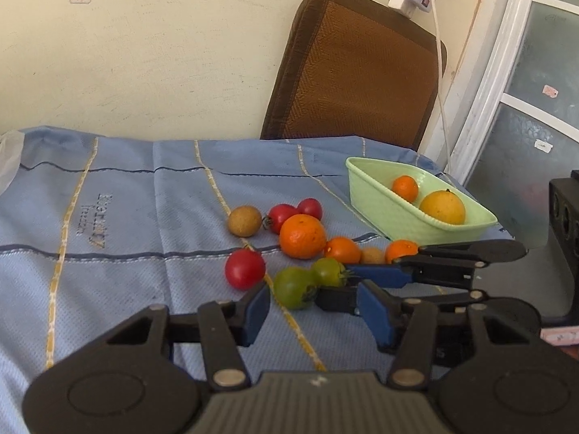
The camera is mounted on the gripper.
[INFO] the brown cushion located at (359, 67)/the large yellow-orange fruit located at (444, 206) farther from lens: The brown cushion.
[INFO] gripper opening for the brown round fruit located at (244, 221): 1.1in.
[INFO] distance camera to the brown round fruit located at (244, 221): 9.8in.
